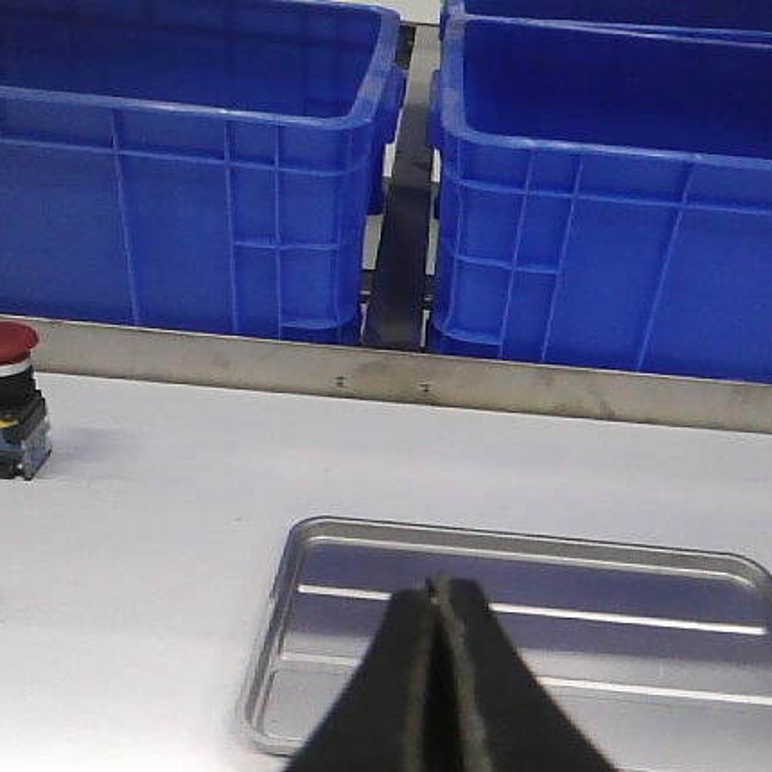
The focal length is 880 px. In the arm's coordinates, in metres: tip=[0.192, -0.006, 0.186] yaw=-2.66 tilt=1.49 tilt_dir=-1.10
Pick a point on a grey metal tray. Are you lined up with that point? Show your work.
Grey metal tray: at (674, 656)
Spot straight below the gripper: below the image
Offset right in the image: about 0.115 m
Offset up in the image: about 0.214 m
Image right, in the arm's axes = (cos(yaw), sin(yaw)) = (cos(-2.66), sin(-2.66)) = (-0.886, -0.463)
Image up, in the arm's axes = (-sin(yaw), cos(yaw)) = (0.463, -0.886)
Move = offset right * image right + offset up * image up = 0.115 * (-0.886, -0.463) + 0.214 * (0.463, -0.886) = (-0.003, -0.243) m
New position = tip + move = (0.192, -0.006) + (-0.003, -0.243) = (0.189, -0.249) m
Length of the move = sqrt((-0.003)^2 + (-0.243)^2) = 0.243 m
Lined up (within 0.02 m)? 0.243 >= 0.02, so no
